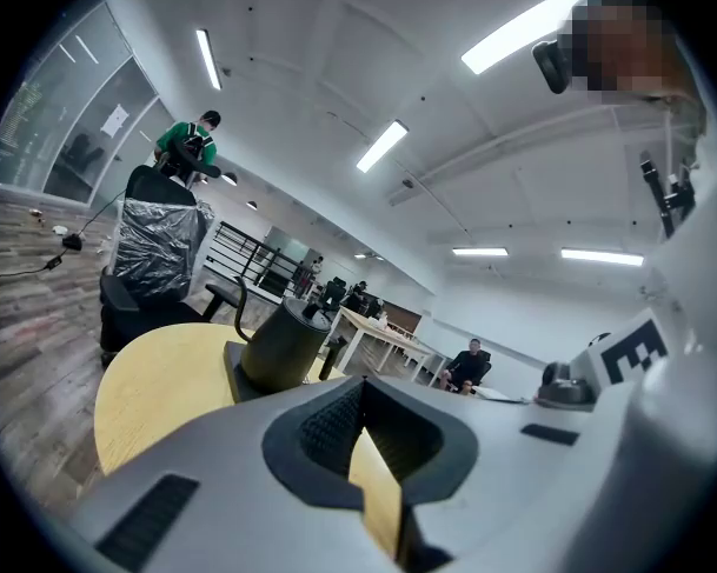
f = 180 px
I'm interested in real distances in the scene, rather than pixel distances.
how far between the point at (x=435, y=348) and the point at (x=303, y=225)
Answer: About 5.64 m apart.
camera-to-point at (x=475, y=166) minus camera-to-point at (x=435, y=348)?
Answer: Just about -2.70 m.
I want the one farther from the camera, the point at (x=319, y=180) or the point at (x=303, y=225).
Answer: The point at (x=303, y=225) is further.
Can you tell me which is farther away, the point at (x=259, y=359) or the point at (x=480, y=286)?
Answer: The point at (x=480, y=286) is more distant.
